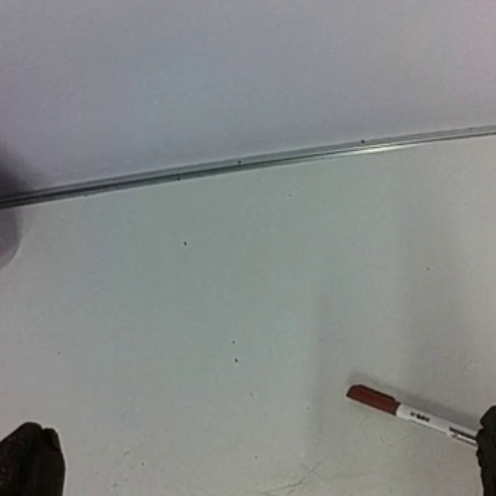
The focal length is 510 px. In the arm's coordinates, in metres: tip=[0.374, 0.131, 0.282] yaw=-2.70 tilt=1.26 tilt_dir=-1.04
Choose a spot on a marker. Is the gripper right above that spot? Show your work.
Marker: at (358, 392)
Spot straight below the gripper: below the picture
Gap right in the picture ≈ -0.002 m
Gap up in the picture ≈ 0.126 m
Picture right, in the arm's axes = (cos(yaw), sin(yaw)) = (cos(-2.70), sin(-2.70)) = (-0.904, -0.427)
Picture up, in the arm's axes = (-sin(yaw), cos(yaw)) = (0.427, -0.904)
Move = gap right × picture right + gap up × picture up = -0.002 × (-0.904, -0.427) + 0.126 × (0.427, -0.904) = (0.056, -0.113) m
New position = tip + move = (0.374, 0.131) + (0.056, -0.113) = (0.430, 0.018) m
Length of the move = √(0.056² + (-0.113)²) = 0.126 m
Lined up (within 0.02 m)? 0.126 ≥ 0.02, so no
